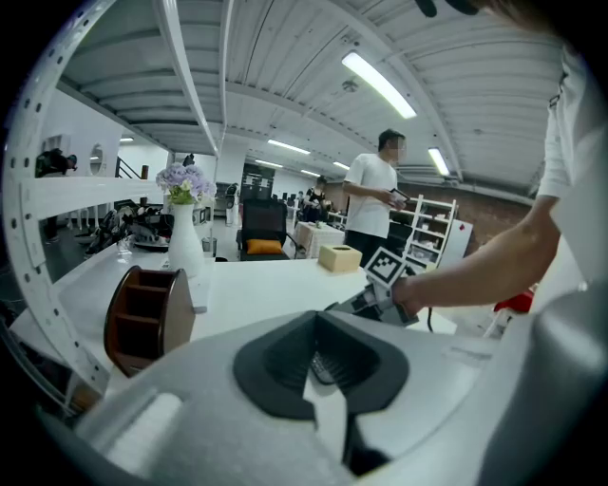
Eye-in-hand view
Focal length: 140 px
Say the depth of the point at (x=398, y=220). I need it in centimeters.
251cm

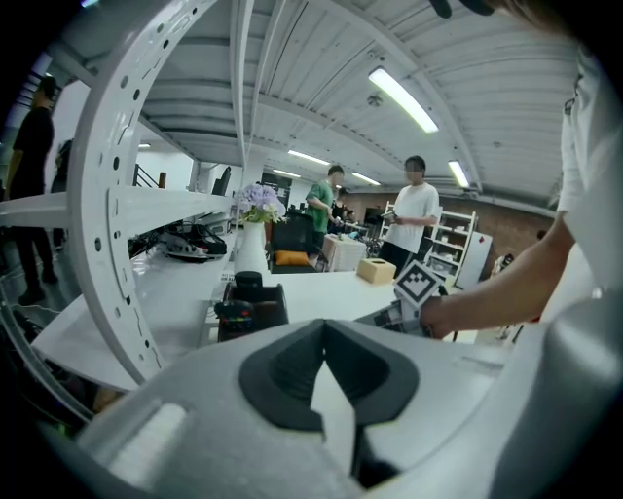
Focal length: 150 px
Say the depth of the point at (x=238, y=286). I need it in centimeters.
21cm

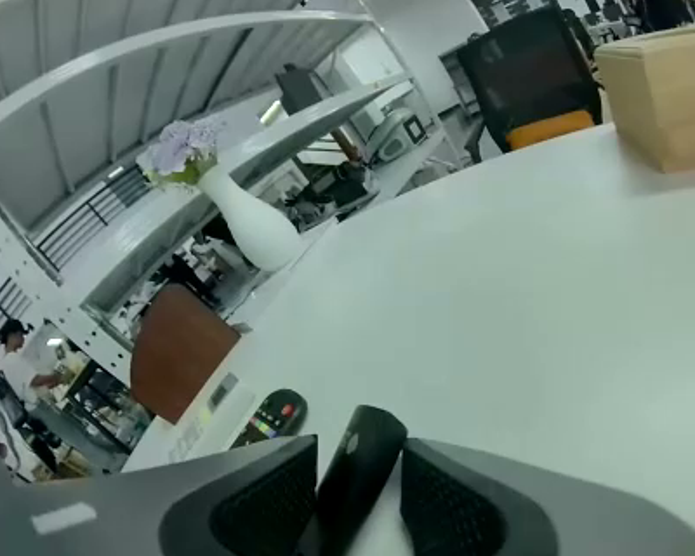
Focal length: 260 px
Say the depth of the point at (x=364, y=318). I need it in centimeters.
21cm

